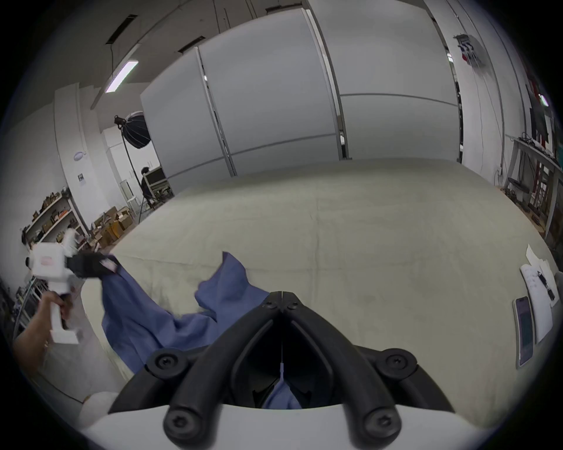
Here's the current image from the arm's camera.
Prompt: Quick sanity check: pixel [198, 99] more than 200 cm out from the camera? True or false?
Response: false

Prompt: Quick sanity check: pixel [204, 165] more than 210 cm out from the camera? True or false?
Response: false

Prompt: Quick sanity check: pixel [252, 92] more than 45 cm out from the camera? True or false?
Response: true

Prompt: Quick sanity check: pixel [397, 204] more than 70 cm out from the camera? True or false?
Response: false

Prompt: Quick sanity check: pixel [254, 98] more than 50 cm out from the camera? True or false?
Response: true

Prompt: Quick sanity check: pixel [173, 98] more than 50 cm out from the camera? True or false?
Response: true

